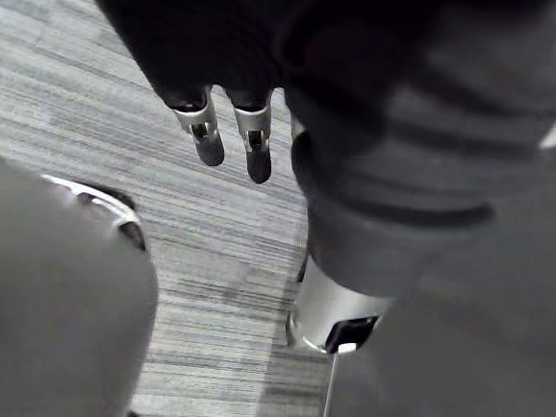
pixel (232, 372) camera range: 59.2 centimetres
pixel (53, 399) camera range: 13.8 centimetres
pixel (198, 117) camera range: 14.9 centimetres
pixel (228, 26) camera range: 6.7 centimetres
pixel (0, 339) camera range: 12.5 centimetres
